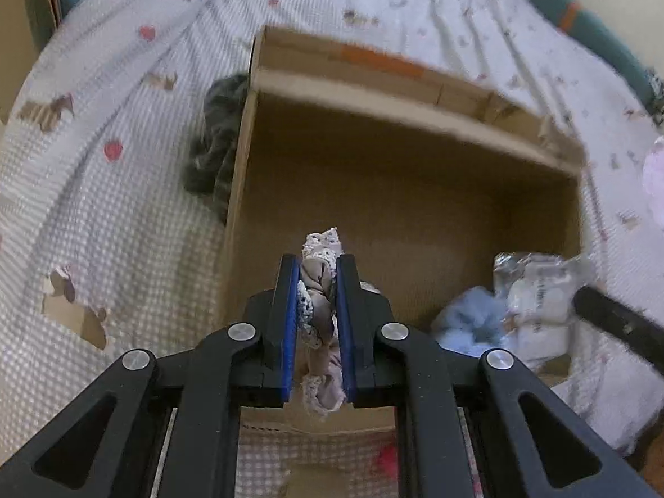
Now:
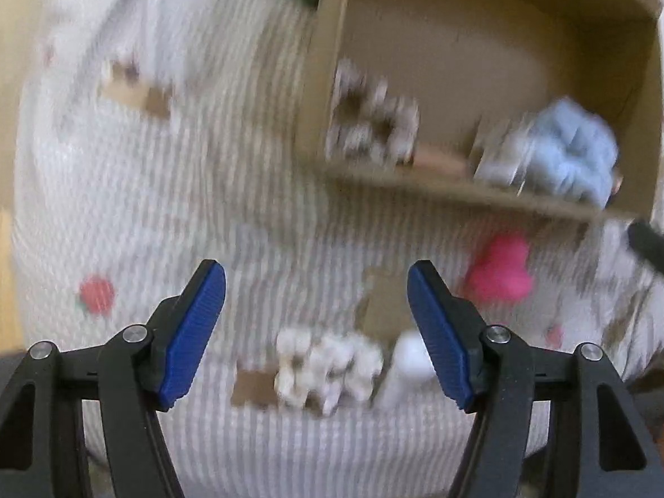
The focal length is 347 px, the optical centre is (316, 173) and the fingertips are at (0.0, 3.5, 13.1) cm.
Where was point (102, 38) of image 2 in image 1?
[41, 244]
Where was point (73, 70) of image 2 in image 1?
[20, 272]
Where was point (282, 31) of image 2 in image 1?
[199, 250]
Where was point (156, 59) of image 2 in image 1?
[89, 277]
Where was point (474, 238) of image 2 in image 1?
[380, 439]
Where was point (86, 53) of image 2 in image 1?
[29, 258]
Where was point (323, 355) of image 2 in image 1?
out of view
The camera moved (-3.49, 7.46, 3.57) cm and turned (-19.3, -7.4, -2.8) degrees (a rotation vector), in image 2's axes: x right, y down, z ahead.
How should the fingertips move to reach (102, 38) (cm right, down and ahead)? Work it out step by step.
In image 1: (41, 244)
Lens distortion: too large to triangulate
Depth by eye: about 21.6 cm
Right of the camera: about -16.6 cm
Down from the camera: about -10.4 cm
Offset = (right, down, depth) - fingertips = (-16.6, -10.4, 21.6) - (0.0, 3.5, 13.1) = (-16.6, -13.9, 8.5) cm
Is that point where the fingertips would close? no
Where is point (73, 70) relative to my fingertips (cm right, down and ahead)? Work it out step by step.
In image 1: (20, 272)
Lens distortion: too large to triangulate
Depth by eye: about 20.7 cm
Right of the camera: about -18.3 cm
Down from the camera: about -7.8 cm
Offset = (right, down, depth) - fingertips = (-18.3, -7.8, 20.7) - (0.0, 3.5, 13.1) = (-18.3, -11.3, 7.6) cm
Is that point where the fingertips would close? no
